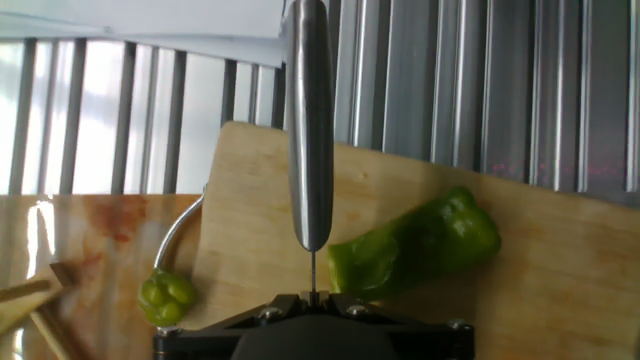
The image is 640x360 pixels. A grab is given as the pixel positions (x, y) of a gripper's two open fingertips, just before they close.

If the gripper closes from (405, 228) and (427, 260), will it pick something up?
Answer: No

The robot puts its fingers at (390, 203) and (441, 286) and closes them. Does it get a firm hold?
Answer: Yes

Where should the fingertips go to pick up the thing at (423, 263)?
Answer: [[384, 204], [427, 292]]

